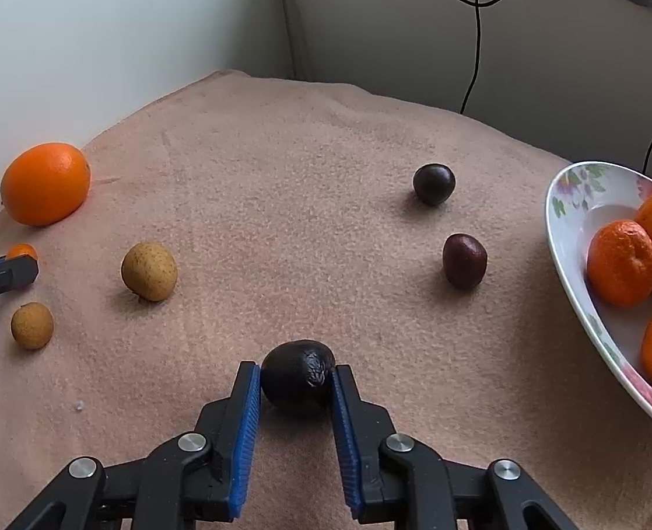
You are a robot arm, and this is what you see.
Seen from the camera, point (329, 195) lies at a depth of 20cm.
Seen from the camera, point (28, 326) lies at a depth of 13cm.
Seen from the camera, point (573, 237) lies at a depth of 15cm.
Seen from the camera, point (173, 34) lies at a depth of 30cm.
